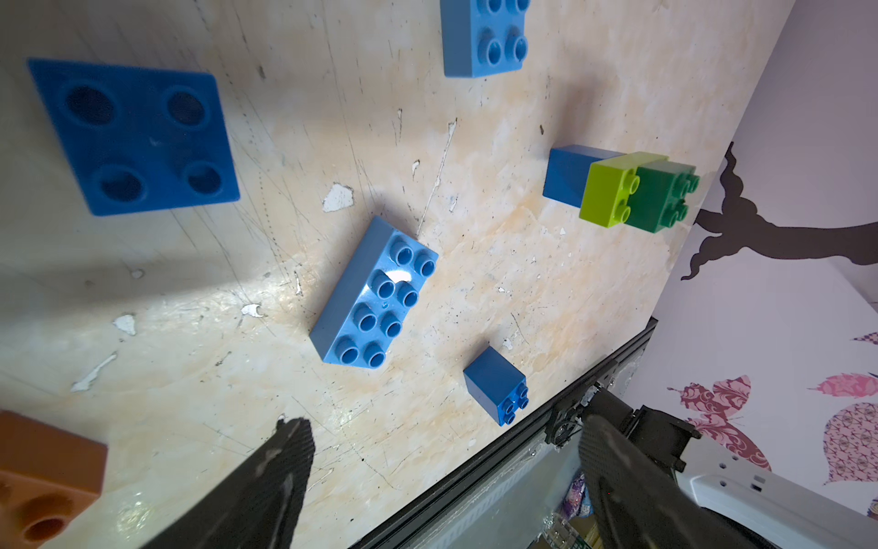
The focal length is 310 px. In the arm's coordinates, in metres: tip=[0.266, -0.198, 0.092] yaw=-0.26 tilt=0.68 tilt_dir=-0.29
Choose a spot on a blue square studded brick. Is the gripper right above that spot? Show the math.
Blue square studded brick: pixel (138, 122)
Where the gripper would land: (357, 332)
Gap right in the image ≈ -0.044 m
Gap up in the image ≈ 0.084 m
Image right, in the arm's axes = (cos(yaw), sin(yaw)) = (cos(-0.26), sin(-0.26)) = (0.966, -0.257)
Image up, in the arm's axes = (-sin(yaw), cos(yaw)) = (0.257, 0.966)
Move = gap right * image right + gap up * image up = -0.044 * (0.966, -0.257) + 0.084 * (0.257, 0.966) = (-0.021, 0.092) m
New position = tip + move = (0.266, -0.198) + (-0.021, 0.092) = (0.245, -0.106) m
Distance to move = sqrt((-0.021)^2 + 0.092^2) = 0.094 m
Lined up (within 0.02 m)? 0.094 >= 0.02, so no
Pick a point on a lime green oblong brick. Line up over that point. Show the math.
Lime green oblong brick: pixel (614, 180)
Where the gripper would land: (357, 332)
Gap right in the image ≈ 0.140 m
Gap up in the image ≈ 0.048 m
Image right, in the arm's axes = (cos(yaw), sin(yaw)) = (cos(-0.26), sin(-0.26)) = (0.966, -0.257)
Image up, in the arm's axes = (-sin(yaw), cos(yaw)) = (0.257, 0.966)
Move = gap right * image right + gap up * image up = 0.140 * (0.966, -0.257) + 0.048 * (0.257, 0.966) = (0.148, 0.010) m
New position = tip + move = (0.266, -0.198) + (0.148, 0.010) = (0.414, -0.188) m
Distance to move = sqrt(0.148^2 + 0.010^2) = 0.148 m
Lined up already (within 0.02 m)? 0.148 >= 0.02, so no
